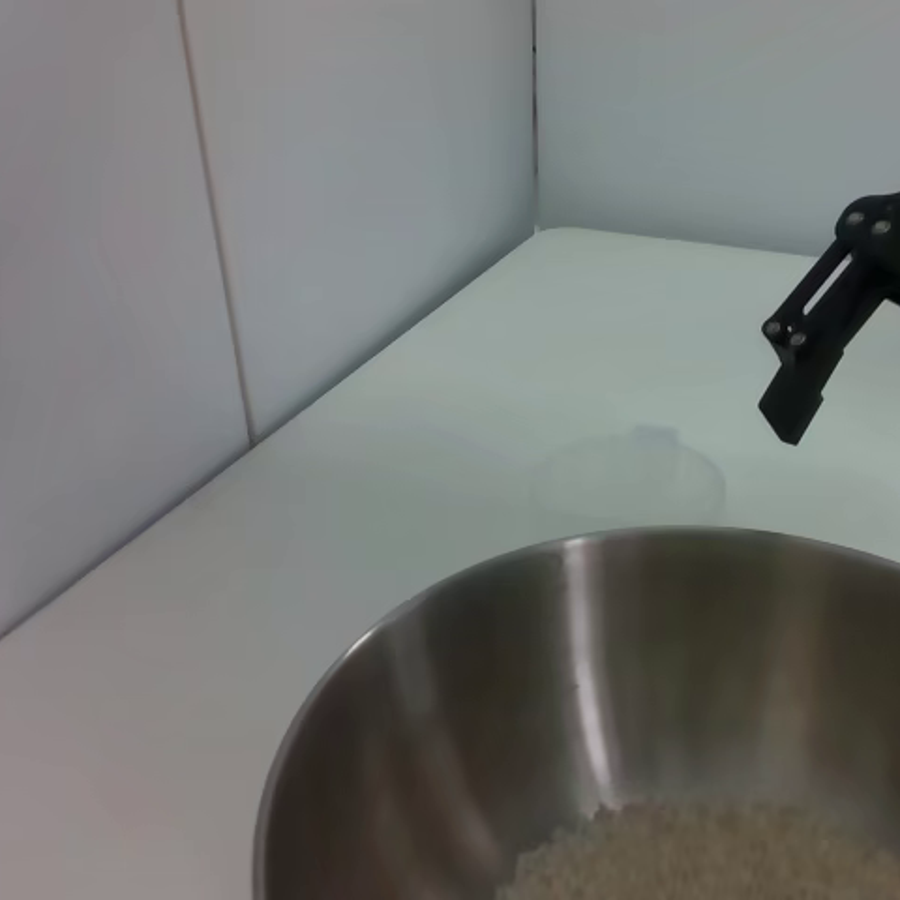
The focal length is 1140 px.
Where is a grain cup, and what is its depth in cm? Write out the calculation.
Location: (629, 480)
Edges: (536, 481), (721, 472)
Size in the image = √((721 − 536)² + (481 − 472)²) = 185 px
Actual size ≈ 9.2 cm
Depth = focal length × actual size ÷ size in the image = 1140 × 9.2 ÷ 185 = 56.7 cm
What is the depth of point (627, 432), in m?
0.605
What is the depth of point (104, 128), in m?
0.464
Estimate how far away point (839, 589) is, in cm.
36.2
